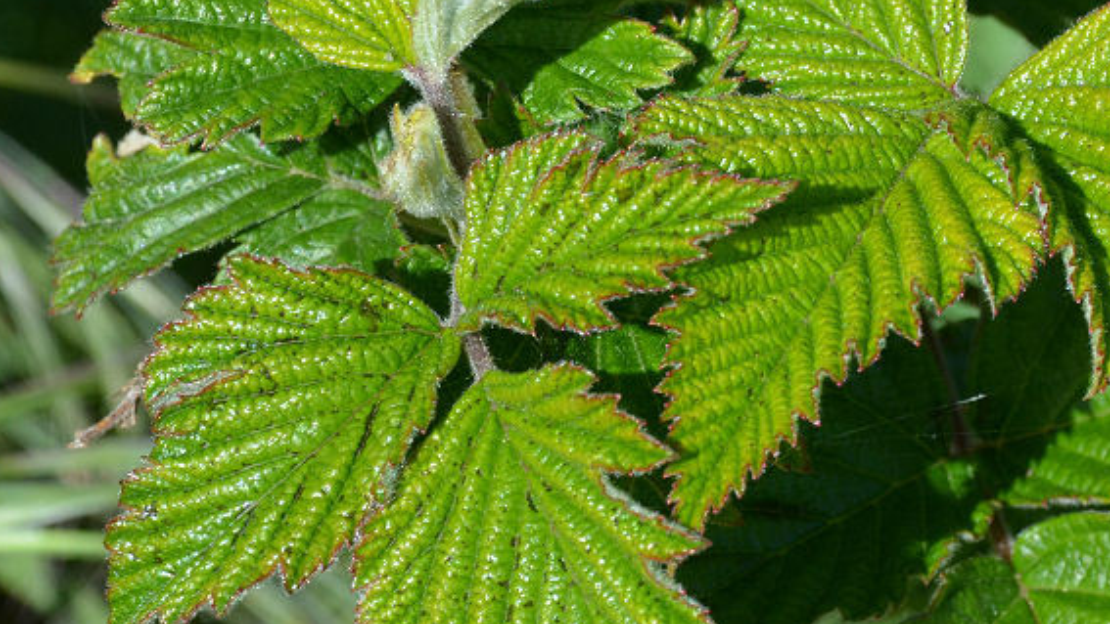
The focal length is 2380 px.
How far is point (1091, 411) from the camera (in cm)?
22.6
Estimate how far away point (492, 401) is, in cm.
19.5
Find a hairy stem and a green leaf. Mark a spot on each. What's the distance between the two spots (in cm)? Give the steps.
Hairy stem: pixel (461, 163), depth ≈ 20.3 cm
Green leaf: pixel (842, 153), depth ≈ 20.0 cm
Offset in the image plane ≈ 3.3 cm
Depth offset = 20.3 − 20.0 = 0.3 cm
Total distance = √(offset in the image plane² + depth offset²) = √(3.3² + 0.3²) = 3.3 cm
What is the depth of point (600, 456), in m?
0.189
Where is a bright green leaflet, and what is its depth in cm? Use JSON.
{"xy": [549, 617], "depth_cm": 19.1}
